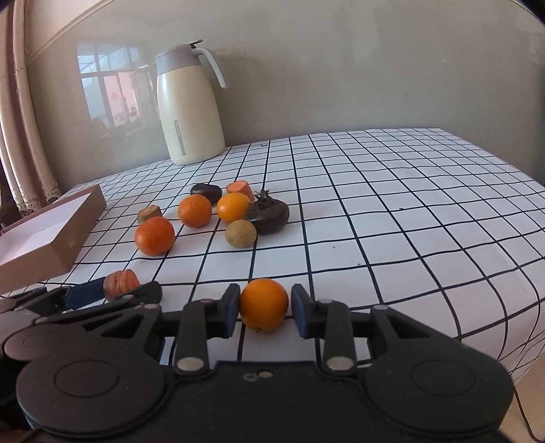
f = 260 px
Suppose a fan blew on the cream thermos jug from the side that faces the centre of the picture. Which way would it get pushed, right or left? left
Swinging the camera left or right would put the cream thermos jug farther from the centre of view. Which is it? right
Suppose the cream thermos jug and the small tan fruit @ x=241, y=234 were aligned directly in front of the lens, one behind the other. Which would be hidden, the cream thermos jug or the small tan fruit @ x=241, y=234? the cream thermos jug
